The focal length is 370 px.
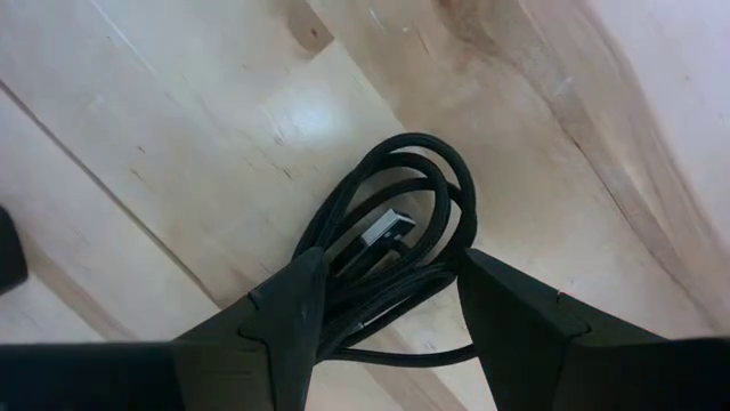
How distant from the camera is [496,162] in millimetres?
113

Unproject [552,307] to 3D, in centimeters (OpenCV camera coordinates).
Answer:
(3.5, 1.9, 6.8)

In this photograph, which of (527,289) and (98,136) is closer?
(527,289)

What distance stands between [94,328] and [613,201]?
182 millimetres

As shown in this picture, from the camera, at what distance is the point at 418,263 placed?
113 mm

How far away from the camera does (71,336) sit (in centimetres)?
13.6

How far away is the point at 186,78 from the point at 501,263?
4.02 inches

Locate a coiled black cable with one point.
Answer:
(392, 247)

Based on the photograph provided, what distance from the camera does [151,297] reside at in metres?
0.13

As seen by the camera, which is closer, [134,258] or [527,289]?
[527,289]

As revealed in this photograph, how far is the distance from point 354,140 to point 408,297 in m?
0.05

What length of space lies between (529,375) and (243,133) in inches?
3.81

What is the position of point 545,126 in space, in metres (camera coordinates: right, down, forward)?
(0.054, -0.023, 0.109)

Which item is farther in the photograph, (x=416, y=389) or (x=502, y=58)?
(x=416, y=389)

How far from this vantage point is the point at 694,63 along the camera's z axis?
103mm

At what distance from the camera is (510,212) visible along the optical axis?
11.7 cm

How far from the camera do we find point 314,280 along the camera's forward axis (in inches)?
3.56

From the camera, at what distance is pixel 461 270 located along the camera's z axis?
10.1 centimetres
